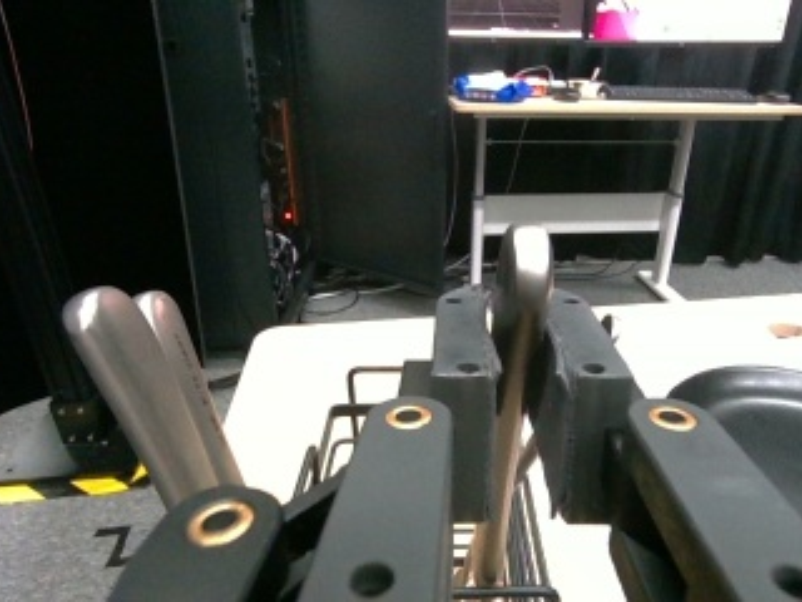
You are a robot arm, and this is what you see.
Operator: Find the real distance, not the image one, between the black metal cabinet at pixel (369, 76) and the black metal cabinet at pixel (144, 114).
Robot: About 0.712 m
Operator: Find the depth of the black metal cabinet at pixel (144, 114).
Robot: About 1.088 m
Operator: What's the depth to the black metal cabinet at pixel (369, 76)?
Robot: About 1.617 m
